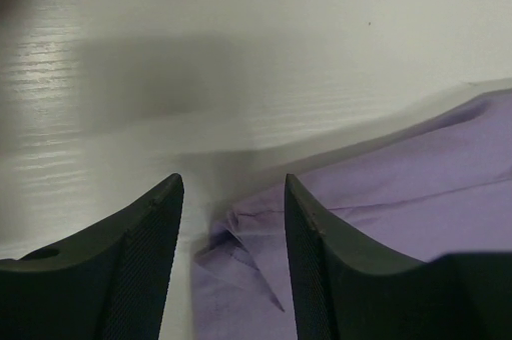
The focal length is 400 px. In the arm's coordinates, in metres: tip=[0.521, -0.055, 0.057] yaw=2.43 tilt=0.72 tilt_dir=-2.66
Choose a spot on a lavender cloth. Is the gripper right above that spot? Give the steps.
Lavender cloth: at (477, 179)
Where the gripper would land: (208, 154)
Offset right in the picture ≈ 0.170 m
Offset up in the picture ≈ -0.030 m
Picture right, in the arm's axes = (cos(yaw), sin(yaw)) = (cos(2.43), sin(2.43)) = (-0.757, 0.653)
Picture up, in the arm's axes = (-sin(yaw), cos(yaw)) = (-0.653, -0.757)
Move = offset right · picture right + offset up · picture up = 0.170 · (-0.757, 0.653) + (-0.030) · (-0.653, -0.757) = (-0.109, 0.134) m
New position = tip + move = (0.521, -0.055) + (-0.109, 0.134) = (0.412, 0.079) m
Length of the move = √((-0.109)² + 0.134²) = 0.173 m
Lined up (within 0.02 m)? 0.173 ≥ 0.02, so no
